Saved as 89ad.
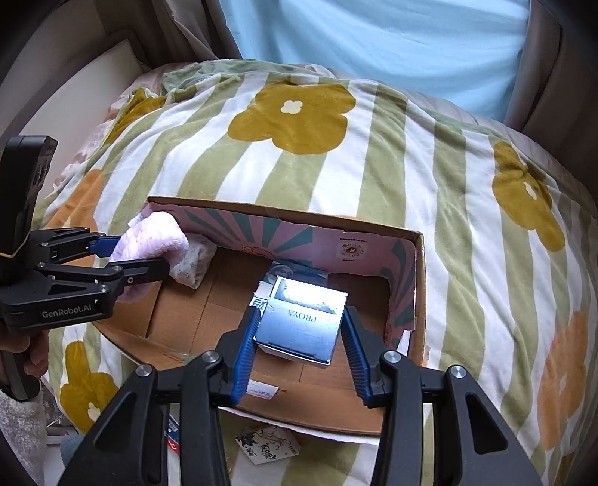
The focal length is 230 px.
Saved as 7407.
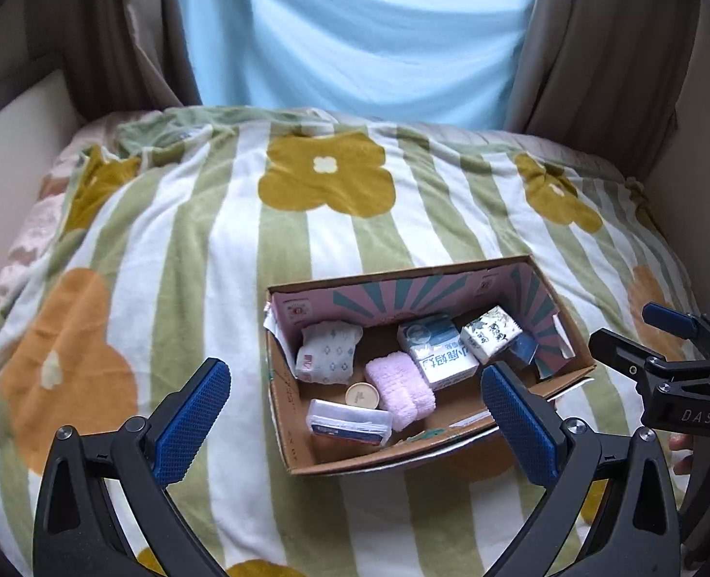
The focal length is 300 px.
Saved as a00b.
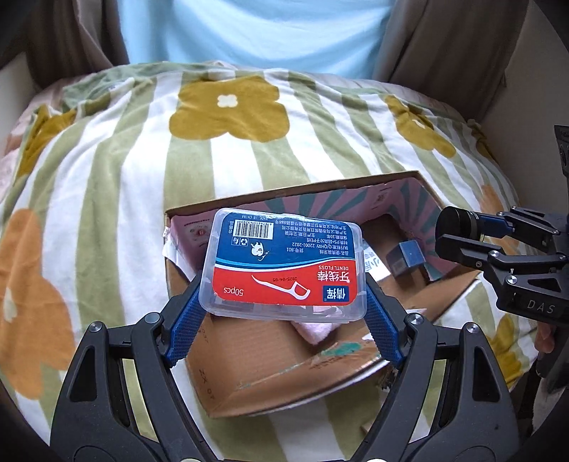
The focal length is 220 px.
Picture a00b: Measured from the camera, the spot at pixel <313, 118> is 432 millimetres away.
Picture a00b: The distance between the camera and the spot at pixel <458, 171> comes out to 455 millimetres.
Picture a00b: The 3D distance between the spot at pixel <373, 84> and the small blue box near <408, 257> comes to 705 millimetres.
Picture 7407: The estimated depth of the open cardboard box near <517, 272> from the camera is 340 millimetres.
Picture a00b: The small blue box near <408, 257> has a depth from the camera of 249 millimetres.
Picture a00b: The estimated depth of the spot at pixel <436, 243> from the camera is 128 millimetres.
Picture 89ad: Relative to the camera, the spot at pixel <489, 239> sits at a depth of 276 millimetres.
